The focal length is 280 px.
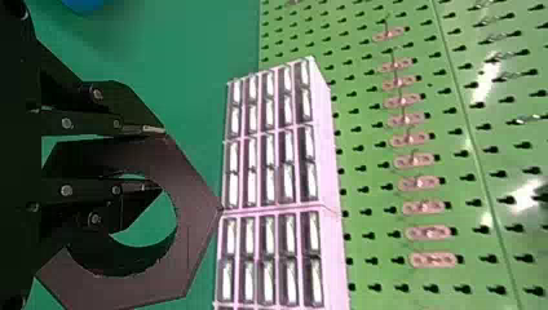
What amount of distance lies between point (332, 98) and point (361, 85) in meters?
0.08

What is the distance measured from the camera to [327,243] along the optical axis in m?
0.49

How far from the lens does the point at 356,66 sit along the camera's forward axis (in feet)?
2.39

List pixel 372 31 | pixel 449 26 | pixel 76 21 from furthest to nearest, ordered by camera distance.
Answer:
pixel 372 31, pixel 449 26, pixel 76 21

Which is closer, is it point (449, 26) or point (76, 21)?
point (76, 21)

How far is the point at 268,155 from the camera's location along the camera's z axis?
0.57m

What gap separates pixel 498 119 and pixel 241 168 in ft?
1.73

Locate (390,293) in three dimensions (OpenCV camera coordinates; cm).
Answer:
(22.3, 26.3, 53.4)

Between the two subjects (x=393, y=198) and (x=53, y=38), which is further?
(x=393, y=198)

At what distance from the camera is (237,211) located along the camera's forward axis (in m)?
0.56

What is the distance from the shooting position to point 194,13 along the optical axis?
0.61 m

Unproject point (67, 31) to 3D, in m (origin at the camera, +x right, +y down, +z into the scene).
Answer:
(-0.268, -0.163, 0.357)

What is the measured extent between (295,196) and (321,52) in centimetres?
47.2

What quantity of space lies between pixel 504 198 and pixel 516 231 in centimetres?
6.0

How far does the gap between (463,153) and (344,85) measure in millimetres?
315

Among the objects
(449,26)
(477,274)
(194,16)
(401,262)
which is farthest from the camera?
(449,26)

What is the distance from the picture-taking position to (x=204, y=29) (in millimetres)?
642

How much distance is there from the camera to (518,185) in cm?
50.2

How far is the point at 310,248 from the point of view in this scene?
0.47m

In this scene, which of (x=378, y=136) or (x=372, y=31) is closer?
(x=378, y=136)

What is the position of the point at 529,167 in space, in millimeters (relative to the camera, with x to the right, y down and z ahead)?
(464, 18, 504)

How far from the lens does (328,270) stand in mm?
479

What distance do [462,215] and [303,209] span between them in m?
0.31
